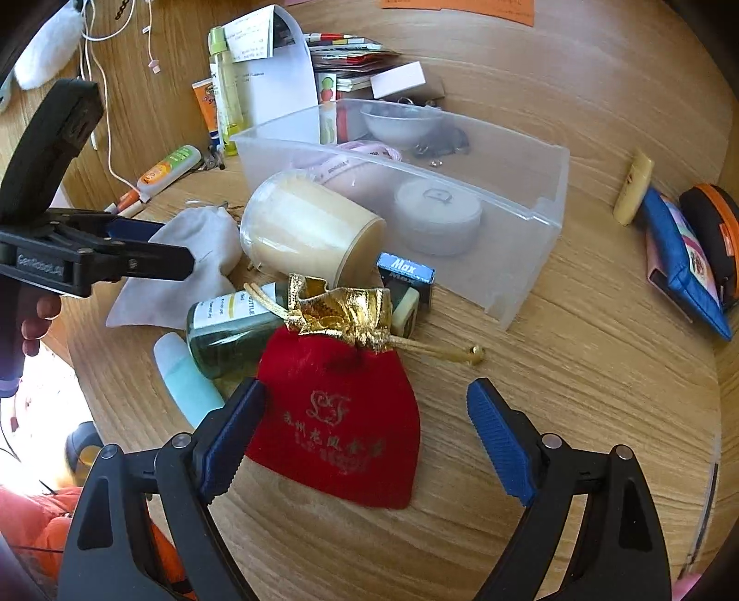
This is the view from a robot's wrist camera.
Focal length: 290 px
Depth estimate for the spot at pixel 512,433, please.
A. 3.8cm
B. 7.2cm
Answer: B.
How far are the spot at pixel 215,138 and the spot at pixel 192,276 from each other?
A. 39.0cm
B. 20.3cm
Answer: A.
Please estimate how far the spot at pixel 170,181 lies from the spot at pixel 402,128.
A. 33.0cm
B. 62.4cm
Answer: A.
